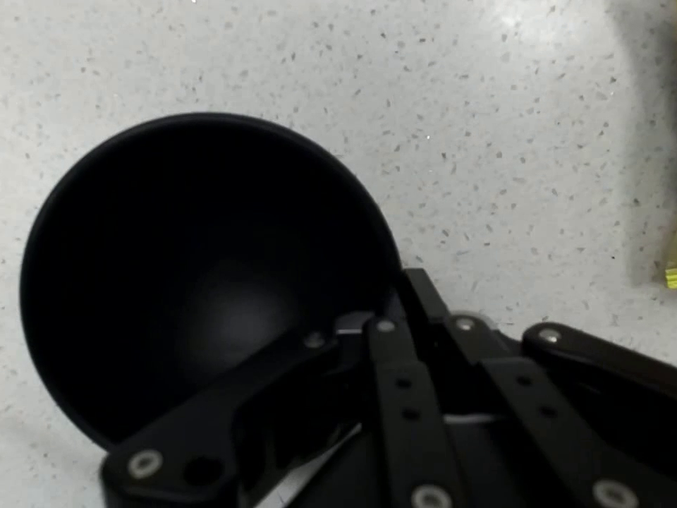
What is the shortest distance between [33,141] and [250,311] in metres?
0.13

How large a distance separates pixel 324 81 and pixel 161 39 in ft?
0.24

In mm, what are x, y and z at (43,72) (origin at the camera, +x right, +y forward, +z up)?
(-133, 226, 82)

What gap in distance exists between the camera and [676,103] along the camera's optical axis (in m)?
0.22

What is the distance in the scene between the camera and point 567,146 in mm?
227

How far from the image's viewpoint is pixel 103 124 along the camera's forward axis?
0.23 m

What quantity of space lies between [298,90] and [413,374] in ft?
0.52

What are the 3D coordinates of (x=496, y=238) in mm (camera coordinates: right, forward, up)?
(69, 235, 7)

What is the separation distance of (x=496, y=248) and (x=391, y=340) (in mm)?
128

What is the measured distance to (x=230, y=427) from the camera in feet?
0.30

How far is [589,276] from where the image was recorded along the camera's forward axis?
0.778ft

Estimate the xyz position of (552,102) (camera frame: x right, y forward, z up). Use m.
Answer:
(0.089, 0.224, 0.063)

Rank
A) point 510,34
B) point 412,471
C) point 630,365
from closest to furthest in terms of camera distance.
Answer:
1. point 412,471
2. point 630,365
3. point 510,34

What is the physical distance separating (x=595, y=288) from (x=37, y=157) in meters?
0.26

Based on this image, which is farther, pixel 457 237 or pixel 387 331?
pixel 457 237

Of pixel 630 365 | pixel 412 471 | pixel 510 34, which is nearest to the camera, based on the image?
pixel 412 471

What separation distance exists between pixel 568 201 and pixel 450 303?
67 mm

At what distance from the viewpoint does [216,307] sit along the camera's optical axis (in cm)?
21.7

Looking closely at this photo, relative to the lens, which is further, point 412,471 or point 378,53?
point 378,53

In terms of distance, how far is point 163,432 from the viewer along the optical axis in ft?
0.30

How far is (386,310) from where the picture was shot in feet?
0.47

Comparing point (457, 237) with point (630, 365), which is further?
point (457, 237)

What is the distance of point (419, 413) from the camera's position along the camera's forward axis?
9.2cm
